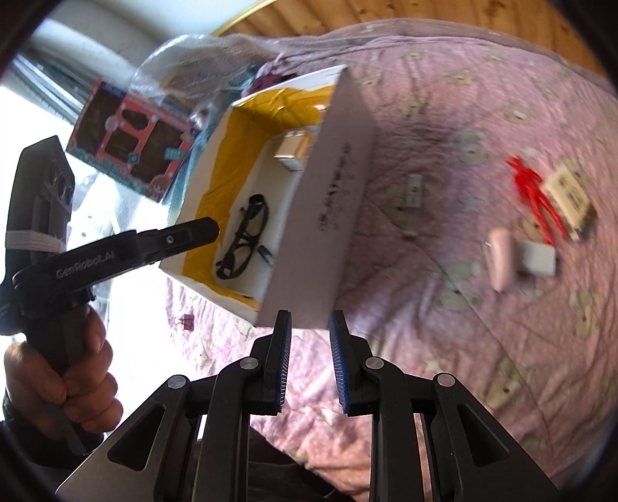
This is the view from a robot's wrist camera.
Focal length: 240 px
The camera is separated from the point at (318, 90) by twenty-seven centimetres.
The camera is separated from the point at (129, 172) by sixty centimetres.
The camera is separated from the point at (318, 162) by twenty-one centimetres.
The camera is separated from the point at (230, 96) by sixty-one centimetres.
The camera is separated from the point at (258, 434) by twenty-seven centimetres.
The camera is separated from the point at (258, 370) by seven centimetres.
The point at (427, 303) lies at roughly twenty-two centimetres from the camera.
